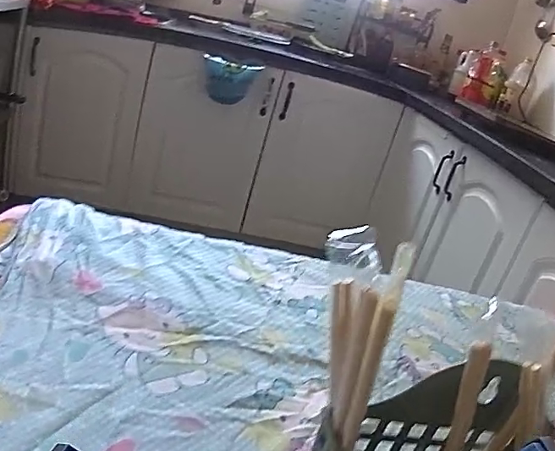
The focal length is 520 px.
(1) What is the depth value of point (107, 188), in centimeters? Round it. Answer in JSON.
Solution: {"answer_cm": 169}
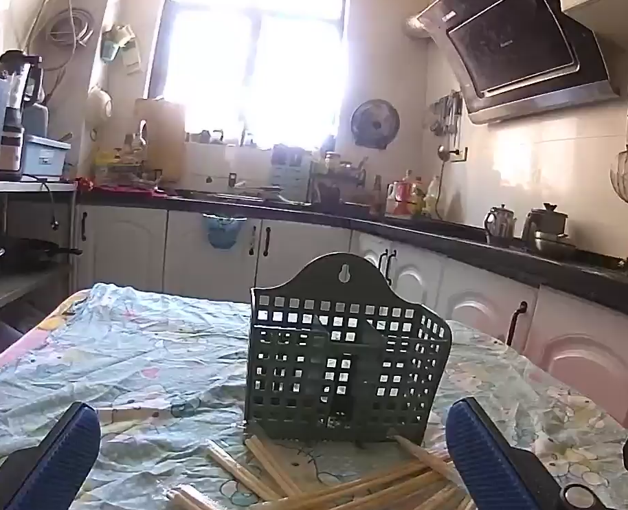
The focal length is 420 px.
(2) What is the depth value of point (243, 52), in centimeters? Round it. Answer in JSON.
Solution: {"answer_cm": 234}
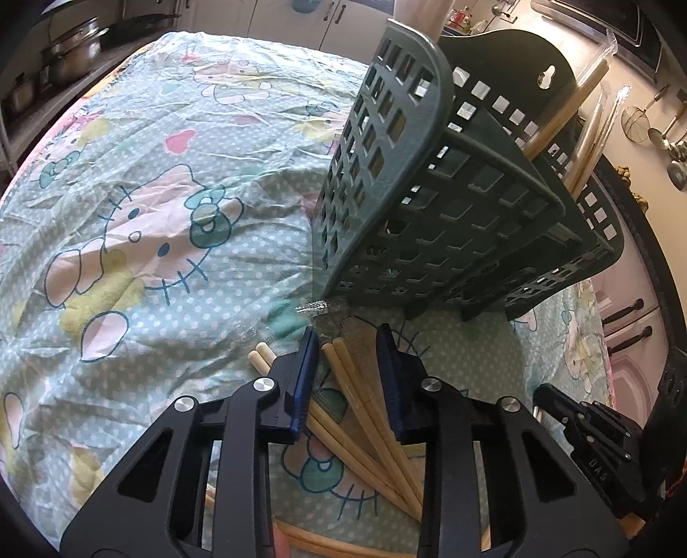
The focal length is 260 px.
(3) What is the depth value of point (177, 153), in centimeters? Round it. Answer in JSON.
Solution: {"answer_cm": 14}
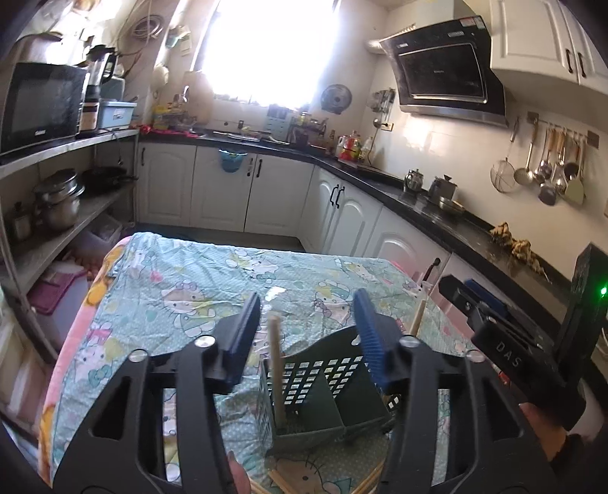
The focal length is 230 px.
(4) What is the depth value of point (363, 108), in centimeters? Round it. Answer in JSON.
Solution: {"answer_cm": 196}
